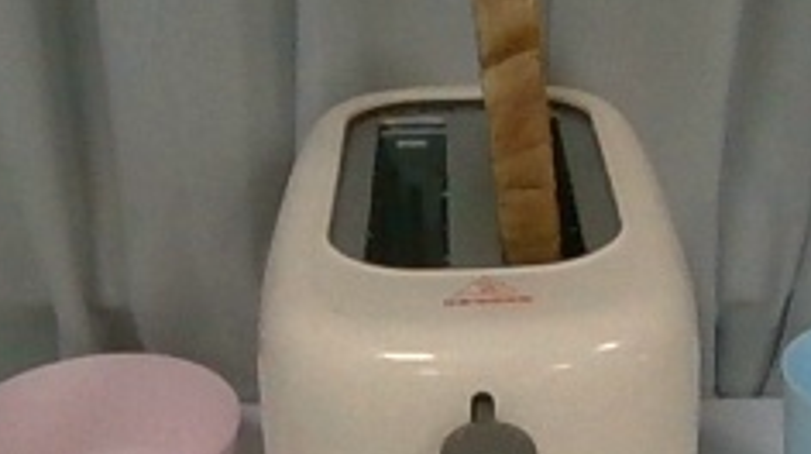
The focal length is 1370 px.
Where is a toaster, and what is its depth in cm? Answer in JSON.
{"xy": [482, 421], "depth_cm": 35.9}
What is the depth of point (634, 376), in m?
0.373
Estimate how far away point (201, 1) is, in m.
0.528
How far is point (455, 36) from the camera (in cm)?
54.2
